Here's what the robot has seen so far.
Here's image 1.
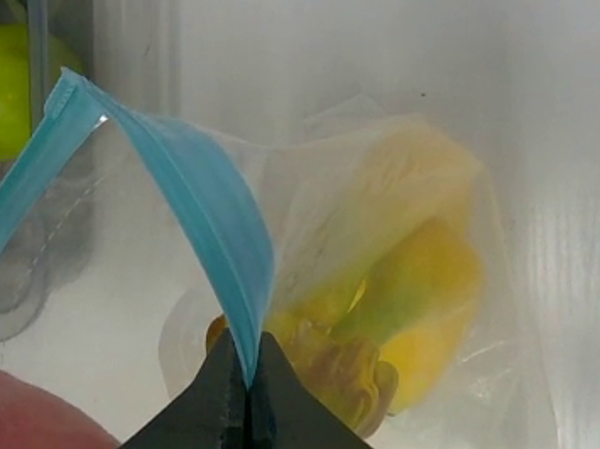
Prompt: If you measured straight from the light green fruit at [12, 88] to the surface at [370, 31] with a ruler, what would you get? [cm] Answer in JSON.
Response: {"value_cm": 19.2}

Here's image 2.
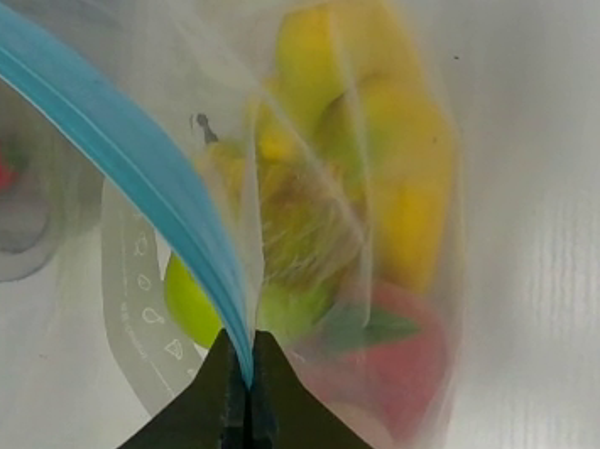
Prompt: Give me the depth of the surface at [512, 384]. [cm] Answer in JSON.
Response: {"value_cm": 33.3}

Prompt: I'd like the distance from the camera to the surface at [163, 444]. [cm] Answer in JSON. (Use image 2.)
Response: {"value_cm": 8.1}

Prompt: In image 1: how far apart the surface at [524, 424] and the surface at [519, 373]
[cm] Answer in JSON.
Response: {"value_cm": 2.6}

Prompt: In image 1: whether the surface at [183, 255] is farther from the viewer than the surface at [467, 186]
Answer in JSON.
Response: {"value": true}

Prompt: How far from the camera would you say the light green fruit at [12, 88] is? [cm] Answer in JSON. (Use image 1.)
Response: {"value_cm": 34.6}

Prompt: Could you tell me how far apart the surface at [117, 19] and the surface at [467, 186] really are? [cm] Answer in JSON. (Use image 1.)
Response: {"value_cm": 22.8}

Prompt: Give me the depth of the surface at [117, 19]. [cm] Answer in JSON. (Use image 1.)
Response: {"value_cm": 39.7}

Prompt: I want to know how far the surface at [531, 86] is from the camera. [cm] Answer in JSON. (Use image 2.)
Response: {"value_cm": 32.8}

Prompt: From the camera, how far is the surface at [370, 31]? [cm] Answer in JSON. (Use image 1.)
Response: {"value_cm": 35.3}

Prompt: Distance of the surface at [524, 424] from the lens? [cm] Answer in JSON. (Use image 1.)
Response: {"value_cm": 33.7}

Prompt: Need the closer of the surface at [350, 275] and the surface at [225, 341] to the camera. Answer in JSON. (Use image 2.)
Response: {"value": "surface at [225, 341]"}

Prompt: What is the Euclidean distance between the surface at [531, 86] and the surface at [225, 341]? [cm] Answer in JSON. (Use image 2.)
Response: {"value_cm": 25.1}

